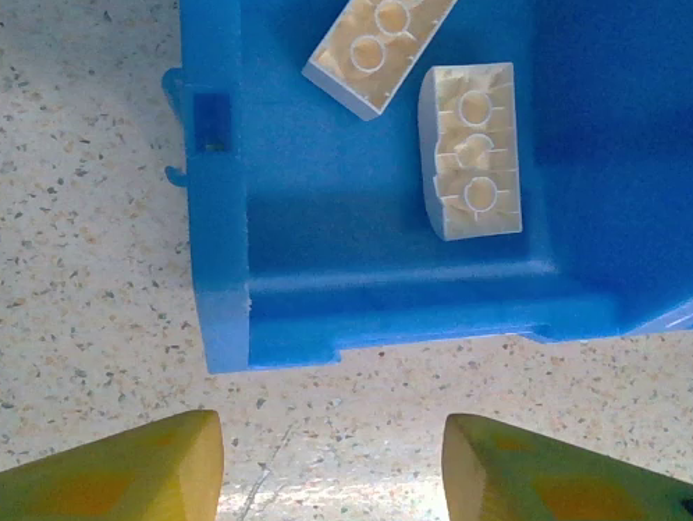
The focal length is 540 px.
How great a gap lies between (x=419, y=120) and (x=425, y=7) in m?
0.041

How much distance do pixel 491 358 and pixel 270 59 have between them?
0.517 feet

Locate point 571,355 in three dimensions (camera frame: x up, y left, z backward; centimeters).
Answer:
(-4.4, -10.3, -25.4)

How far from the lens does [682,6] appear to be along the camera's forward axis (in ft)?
0.519

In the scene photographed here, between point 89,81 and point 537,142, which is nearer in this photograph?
point 89,81

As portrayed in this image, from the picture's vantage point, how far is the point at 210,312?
0.368 feet

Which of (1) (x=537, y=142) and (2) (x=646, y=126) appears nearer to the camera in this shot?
(2) (x=646, y=126)

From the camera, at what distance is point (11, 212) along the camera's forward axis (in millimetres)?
190

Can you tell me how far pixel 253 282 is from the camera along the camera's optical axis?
0.679 feet

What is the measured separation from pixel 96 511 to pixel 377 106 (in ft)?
0.518

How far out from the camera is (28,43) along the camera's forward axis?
0.185 metres

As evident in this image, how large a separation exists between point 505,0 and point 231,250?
183 millimetres

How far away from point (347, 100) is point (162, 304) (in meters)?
0.105

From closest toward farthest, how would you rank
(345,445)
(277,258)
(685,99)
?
1. (685,99)
2. (277,258)
3. (345,445)

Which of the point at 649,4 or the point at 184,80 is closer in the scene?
the point at 184,80

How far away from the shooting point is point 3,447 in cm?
19.9

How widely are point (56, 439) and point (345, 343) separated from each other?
123mm

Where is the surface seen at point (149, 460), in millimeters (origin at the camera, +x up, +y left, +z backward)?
(-27, 26, -72)

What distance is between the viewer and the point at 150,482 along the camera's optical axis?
0.066 metres

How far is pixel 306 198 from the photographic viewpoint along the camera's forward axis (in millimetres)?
212

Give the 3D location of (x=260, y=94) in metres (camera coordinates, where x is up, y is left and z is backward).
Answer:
(0.064, 0.033, -0.204)

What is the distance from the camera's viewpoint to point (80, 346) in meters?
0.202

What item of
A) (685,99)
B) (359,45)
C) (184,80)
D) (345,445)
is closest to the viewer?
(184,80)
